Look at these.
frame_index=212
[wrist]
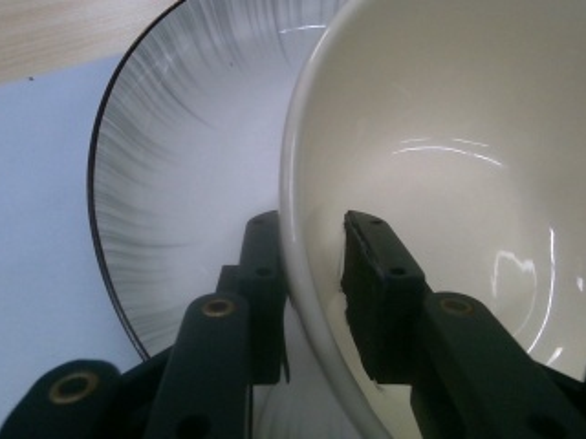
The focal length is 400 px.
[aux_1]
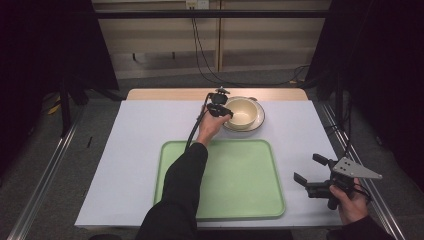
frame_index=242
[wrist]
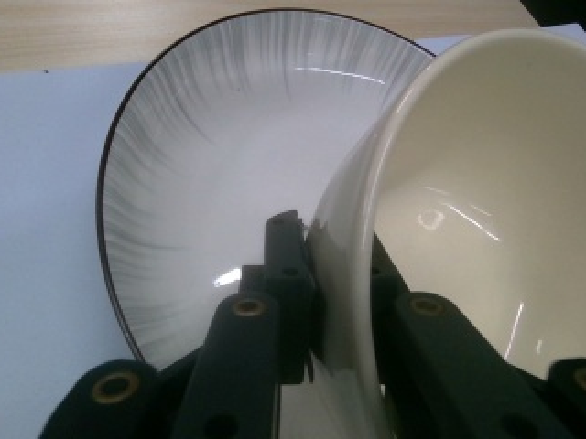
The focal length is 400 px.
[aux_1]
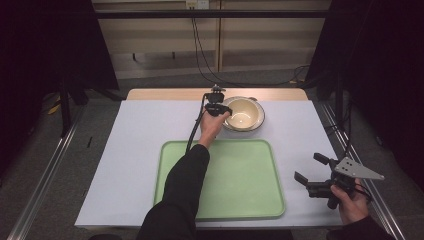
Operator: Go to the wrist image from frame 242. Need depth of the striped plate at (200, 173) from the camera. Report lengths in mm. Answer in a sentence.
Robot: The camera is 141 mm from the striped plate at (200, 173).
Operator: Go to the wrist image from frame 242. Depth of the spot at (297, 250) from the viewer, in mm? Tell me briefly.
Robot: Roughly 87 mm from the viewpoint.
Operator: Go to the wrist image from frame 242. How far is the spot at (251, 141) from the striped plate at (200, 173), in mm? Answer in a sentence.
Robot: I'd say 27 mm.
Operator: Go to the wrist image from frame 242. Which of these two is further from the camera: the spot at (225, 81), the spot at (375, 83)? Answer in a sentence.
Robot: The spot at (375, 83) is the farther one.
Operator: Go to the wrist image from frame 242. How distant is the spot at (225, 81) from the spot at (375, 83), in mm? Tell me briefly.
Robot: Looks like 71 mm.
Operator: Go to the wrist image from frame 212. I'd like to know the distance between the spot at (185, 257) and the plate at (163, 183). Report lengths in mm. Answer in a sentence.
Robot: My estimate is 24 mm.
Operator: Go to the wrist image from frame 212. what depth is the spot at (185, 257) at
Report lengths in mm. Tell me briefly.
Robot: 118 mm or so.
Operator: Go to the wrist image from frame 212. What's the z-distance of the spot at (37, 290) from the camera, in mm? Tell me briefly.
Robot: Looks like 111 mm.
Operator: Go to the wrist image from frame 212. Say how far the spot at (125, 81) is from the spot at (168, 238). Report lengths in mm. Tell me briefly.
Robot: 48 mm or so.
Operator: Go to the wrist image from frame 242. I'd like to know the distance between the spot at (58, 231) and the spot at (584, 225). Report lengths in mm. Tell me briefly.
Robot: Around 157 mm, point to point.
